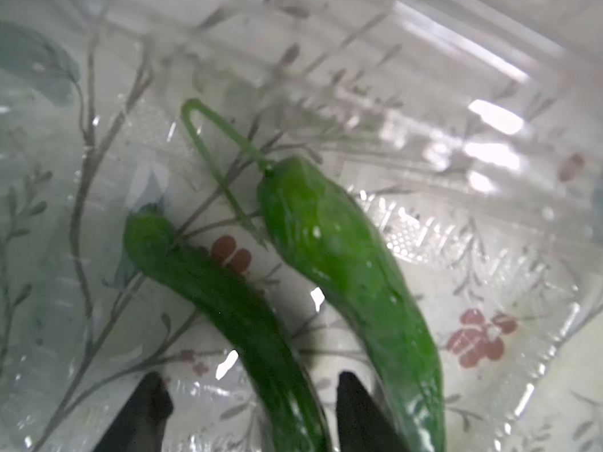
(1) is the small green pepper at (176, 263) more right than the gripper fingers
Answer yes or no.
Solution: no
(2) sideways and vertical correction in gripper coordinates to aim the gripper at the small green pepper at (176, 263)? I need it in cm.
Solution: left: 1.7, up: 2.7
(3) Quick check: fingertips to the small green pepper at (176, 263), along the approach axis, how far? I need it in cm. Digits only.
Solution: 1.2
